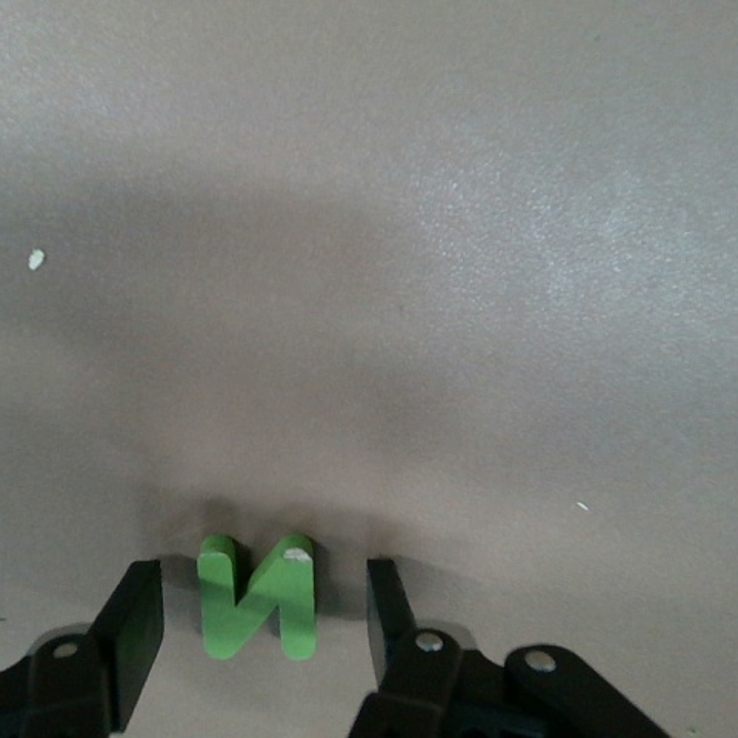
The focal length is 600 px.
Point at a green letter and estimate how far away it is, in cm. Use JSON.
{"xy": [283, 583], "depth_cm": 14.7}
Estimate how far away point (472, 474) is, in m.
0.149
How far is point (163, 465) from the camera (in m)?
0.152
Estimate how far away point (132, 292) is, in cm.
14.3
